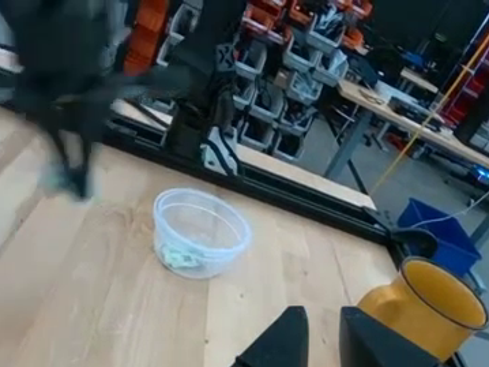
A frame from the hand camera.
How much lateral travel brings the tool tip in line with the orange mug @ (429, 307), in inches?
Right by 5.5 in
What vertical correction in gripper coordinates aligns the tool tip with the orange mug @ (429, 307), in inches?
Down by 6.1 in
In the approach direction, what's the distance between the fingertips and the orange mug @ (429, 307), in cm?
Approx. 29.6 cm
